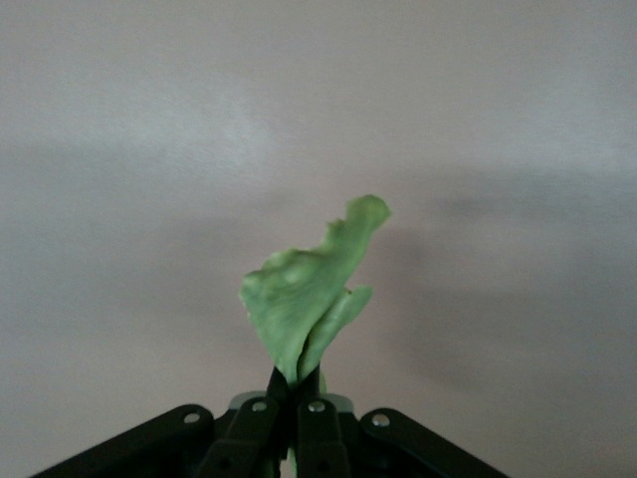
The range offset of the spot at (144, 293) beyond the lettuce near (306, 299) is 0.154 metres.
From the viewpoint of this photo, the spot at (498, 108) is 0.241 metres away.
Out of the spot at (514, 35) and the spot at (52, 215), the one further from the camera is the spot at (52, 215).
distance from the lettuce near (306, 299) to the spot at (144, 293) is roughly 0.201 metres
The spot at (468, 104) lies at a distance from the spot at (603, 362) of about 0.202 metres.
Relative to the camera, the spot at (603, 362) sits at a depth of 0.267 metres.
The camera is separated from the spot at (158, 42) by 0.254 metres.
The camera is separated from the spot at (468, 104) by 0.242 metres.
